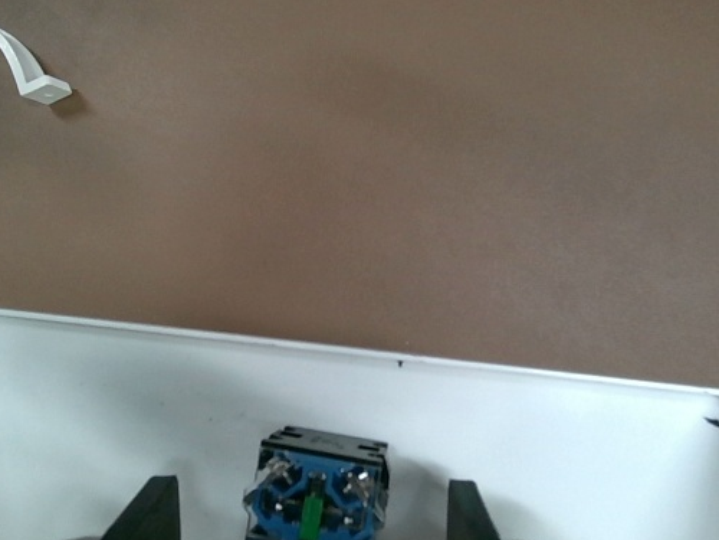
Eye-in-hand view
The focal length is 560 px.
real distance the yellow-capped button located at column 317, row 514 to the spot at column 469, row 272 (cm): 25.8
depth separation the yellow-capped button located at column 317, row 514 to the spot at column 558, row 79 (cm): 23.6
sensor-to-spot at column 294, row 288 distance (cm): 39.1
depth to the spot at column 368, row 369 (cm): 16.9
